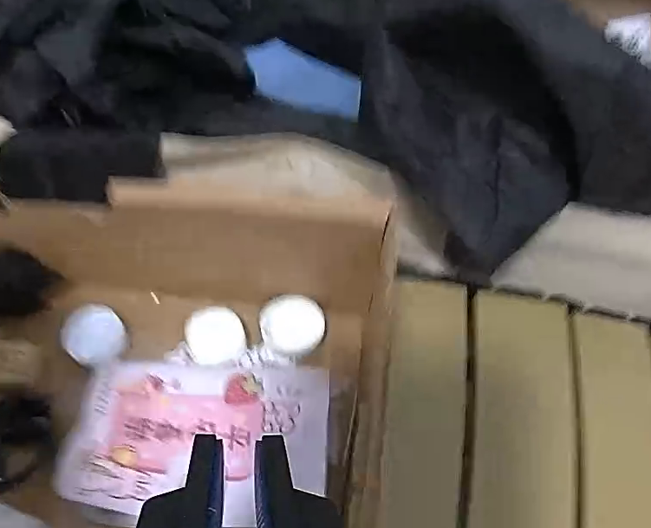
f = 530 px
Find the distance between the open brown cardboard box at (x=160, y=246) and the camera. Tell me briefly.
Maybe 23 cm.
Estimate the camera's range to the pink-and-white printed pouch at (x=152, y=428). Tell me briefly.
Maybe 20 cm.
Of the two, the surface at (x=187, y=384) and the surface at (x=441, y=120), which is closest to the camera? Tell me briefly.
The closer one is the surface at (x=187, y=384).
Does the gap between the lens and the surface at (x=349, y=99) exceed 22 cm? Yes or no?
yes
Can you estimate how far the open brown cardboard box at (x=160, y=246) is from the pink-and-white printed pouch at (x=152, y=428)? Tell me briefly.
Somewhere around 8 cm.
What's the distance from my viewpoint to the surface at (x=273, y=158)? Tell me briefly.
31 cm, roughly.
